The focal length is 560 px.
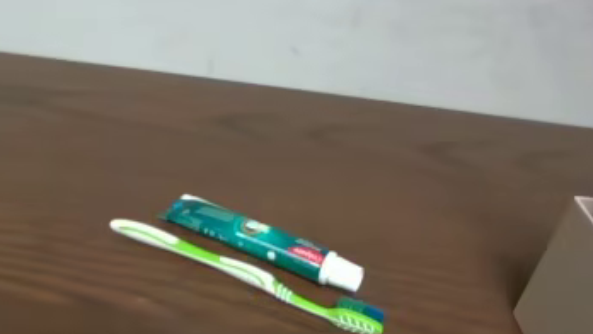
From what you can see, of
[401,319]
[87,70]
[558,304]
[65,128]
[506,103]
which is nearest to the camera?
[558,304]

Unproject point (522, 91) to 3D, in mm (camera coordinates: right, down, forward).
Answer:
(245, -83, 627)

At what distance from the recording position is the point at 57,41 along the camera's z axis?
1.936ft

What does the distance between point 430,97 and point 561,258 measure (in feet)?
1.100

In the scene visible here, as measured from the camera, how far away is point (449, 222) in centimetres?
44.4

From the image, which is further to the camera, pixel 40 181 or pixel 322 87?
pixel 322 87

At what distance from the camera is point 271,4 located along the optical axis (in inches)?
22.59

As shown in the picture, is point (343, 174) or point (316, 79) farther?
point (316, 79)

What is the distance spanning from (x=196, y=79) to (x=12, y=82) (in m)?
0.188

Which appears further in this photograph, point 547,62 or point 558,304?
point 547,62

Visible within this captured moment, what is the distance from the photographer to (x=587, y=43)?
1.967 ft

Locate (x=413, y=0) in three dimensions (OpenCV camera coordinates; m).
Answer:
(0.117, -0.168, 0.574)

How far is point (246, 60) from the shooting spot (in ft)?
1.979

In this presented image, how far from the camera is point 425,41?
0.596 meters

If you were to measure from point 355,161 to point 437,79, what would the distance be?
0.176 meters

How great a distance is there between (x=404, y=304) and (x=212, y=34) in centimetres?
36.3

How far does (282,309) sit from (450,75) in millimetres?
381

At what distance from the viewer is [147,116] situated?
20.21 inches

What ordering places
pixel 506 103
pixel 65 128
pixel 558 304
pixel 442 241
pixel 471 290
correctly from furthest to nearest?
pixel 506 103
pixel 65 128
pixel 442 241
pixel 471 290
pixel 558 304

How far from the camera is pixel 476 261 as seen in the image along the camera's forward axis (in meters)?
0.406

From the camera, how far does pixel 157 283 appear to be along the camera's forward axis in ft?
1.091

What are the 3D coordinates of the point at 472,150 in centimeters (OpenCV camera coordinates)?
(17.1, -1.6, 55.8)

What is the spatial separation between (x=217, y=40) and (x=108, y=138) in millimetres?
183
